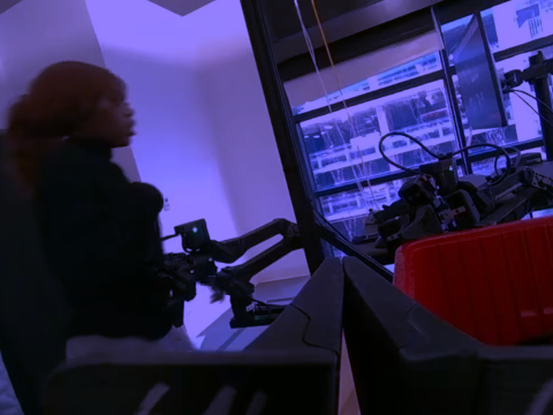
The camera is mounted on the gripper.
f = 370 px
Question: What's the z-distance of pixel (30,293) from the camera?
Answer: That's 2.43 m.

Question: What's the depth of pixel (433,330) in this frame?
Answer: About 0.06 m from the camera.

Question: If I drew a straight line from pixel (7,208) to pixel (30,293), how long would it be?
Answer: Around 0.55 m.

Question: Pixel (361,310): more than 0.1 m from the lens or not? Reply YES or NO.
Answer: NO

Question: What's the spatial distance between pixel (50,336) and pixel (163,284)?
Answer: Roughly 1.96 m.

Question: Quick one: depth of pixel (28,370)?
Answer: Around 2.42 m.

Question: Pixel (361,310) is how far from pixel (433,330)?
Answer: Around 0.02 m, point to point.

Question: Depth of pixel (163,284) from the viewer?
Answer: Approximately 0.94 m.

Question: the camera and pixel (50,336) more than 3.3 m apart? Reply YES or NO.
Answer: NO

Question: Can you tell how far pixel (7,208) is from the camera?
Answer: Around 2.44 m.

